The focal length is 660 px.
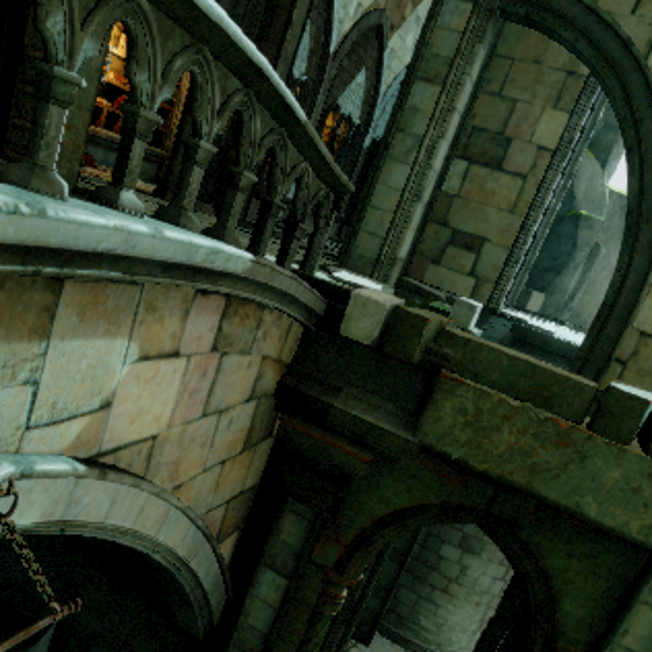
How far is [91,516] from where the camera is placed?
4188mm

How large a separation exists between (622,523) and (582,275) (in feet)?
52.8

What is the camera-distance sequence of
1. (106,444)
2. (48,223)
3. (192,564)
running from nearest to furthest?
(48,223)
(106,444)
(192,564)

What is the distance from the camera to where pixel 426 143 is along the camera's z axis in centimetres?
1052

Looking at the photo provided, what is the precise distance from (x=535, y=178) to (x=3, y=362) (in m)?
12.8

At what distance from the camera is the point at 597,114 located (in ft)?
58.6

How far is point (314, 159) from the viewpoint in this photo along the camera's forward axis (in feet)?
20.3

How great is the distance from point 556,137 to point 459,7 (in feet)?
15.2

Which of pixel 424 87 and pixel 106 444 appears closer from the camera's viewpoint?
pixel 106 444

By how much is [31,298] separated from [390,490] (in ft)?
15.4

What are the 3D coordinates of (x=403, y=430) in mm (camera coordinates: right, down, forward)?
(745, 1073, 6665)

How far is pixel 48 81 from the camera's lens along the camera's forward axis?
3.12m

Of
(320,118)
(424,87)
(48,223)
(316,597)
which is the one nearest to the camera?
(48,223)

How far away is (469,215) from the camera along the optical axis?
1461 centimetres

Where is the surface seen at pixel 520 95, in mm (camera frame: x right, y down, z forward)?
(3727, -4415, 14244)

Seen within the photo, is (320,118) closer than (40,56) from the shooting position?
No

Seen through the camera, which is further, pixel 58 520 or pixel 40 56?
pixel 40 56

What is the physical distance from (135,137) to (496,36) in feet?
40.2

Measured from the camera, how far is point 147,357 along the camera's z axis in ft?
14.3

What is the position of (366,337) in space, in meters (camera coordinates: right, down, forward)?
(0.36, 0.15, 6.61)

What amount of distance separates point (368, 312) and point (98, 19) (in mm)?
3894

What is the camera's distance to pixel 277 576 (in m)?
7.30

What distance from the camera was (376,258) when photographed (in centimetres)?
1083
